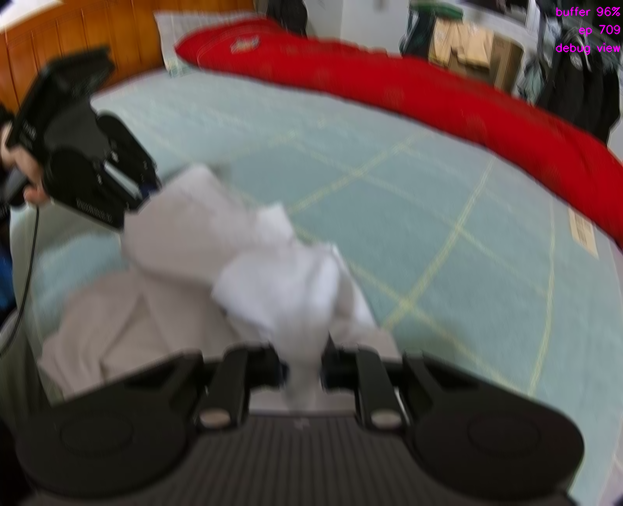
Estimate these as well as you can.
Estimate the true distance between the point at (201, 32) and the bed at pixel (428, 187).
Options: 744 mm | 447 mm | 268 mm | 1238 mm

1238 mm

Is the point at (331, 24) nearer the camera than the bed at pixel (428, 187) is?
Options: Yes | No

No

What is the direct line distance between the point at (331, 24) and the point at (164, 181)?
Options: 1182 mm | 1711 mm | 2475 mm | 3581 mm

2475 mm

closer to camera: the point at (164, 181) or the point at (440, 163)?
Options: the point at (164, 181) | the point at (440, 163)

the point at (164, 181)

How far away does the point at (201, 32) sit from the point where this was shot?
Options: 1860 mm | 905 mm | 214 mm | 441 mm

905 mm

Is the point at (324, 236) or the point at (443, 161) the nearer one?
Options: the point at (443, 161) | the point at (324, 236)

the point at (324, 236)

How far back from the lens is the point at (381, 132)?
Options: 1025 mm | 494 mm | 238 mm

494 mm

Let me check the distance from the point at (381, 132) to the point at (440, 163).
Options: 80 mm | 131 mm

131 mm

